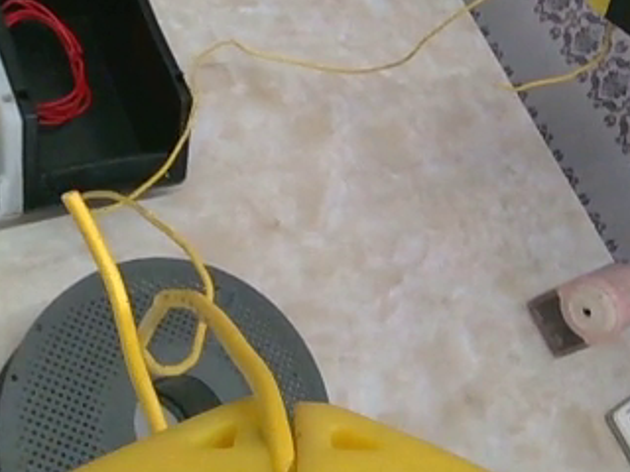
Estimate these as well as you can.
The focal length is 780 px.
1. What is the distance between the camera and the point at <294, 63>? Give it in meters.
~0.712 m
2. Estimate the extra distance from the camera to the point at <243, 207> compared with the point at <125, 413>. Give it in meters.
~0.184 m
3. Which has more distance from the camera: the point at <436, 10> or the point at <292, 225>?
The point at <436, 10>
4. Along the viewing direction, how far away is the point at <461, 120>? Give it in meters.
~0.800 m
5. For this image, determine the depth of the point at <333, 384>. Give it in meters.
~0.589 m
